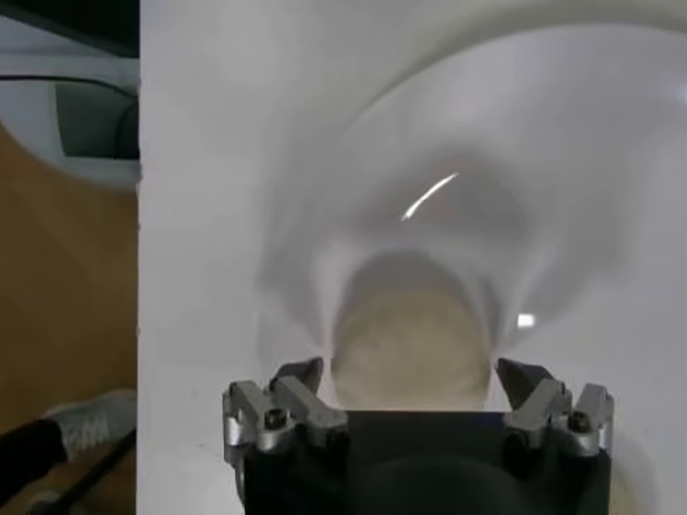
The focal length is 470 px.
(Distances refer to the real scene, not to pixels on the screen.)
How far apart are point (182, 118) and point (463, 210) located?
0.159 meters

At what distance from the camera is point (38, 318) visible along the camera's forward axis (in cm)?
118.5

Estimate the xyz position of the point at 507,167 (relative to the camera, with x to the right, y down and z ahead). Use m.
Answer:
(0.081, -0.044, 0.221)

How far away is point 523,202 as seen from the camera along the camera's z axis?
224mm

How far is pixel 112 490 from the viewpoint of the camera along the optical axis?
3.773ft

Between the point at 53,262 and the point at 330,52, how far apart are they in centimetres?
114.3

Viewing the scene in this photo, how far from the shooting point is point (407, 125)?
0.216 meters

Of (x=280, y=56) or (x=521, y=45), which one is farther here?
(x=280, y=56)

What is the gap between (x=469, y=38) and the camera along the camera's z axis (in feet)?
0.751

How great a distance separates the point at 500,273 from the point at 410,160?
73 mm

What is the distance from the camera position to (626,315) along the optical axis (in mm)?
221

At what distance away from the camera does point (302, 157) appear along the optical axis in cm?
24.9

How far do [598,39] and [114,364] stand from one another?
121.7 centimetres

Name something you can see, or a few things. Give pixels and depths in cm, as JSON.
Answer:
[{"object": "baozi", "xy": [406, 336], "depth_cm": 20.0}]

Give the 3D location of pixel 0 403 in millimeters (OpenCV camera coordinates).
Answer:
(-844, 363, 1231)

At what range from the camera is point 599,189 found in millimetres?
217

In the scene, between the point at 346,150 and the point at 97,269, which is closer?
the point at 346,150
